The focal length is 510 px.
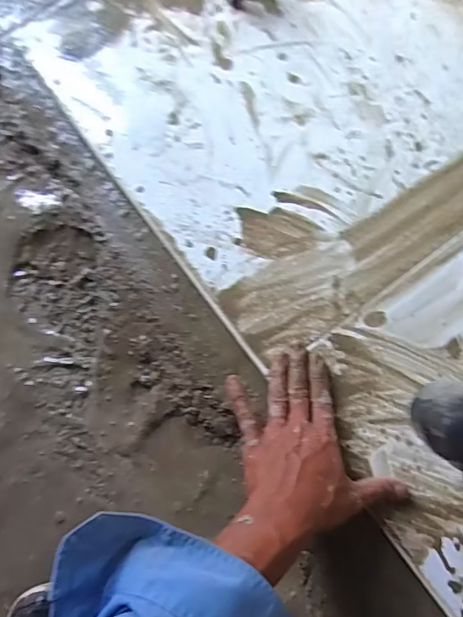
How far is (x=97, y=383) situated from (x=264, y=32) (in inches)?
17.36

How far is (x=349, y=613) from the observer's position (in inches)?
18.32

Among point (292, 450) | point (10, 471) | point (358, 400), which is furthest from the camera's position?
point (10, 471)

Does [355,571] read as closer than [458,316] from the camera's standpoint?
Yes

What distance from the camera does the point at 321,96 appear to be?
59.8 cm

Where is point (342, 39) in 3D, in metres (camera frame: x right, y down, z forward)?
(0.129, -0.302, 0.616)

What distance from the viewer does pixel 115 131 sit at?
60.4 centimetres

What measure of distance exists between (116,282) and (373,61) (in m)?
0.382

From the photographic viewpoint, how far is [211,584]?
0.323m

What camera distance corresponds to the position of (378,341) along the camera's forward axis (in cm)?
52.0

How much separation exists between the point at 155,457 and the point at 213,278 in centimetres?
20.2

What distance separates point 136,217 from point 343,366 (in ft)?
0.910

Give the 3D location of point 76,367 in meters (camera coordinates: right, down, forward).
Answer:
(-0.171, 0.069, 0.580)

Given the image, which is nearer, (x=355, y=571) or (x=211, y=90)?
(x=355, y=571)

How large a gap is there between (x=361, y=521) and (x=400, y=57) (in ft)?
1.690

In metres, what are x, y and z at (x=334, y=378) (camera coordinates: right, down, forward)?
(0.107, 0.074, 0.512)

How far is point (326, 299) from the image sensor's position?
0.536 metres

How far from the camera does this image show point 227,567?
33.8 cm

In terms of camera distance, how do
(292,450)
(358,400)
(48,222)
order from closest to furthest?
(292,450) → (358,400) → (48,222)

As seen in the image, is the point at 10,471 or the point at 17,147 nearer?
the point at 10,471

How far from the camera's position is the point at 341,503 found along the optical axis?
416 millimetres

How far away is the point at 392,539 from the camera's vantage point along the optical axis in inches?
18.18

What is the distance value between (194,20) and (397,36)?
0.233 m
